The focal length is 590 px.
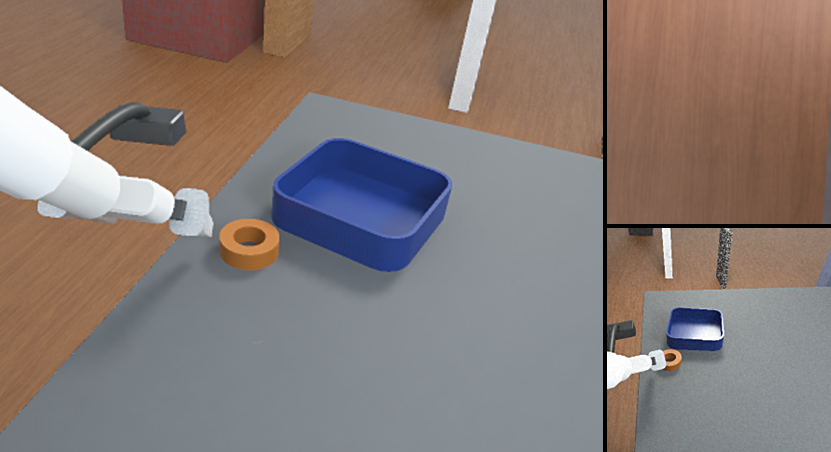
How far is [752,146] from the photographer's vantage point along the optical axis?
2.322 ft

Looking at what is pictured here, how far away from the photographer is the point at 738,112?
71.0 cm

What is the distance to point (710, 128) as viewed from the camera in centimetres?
70.9

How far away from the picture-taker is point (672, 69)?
0.713 metres

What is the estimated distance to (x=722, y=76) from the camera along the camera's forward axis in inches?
28.01
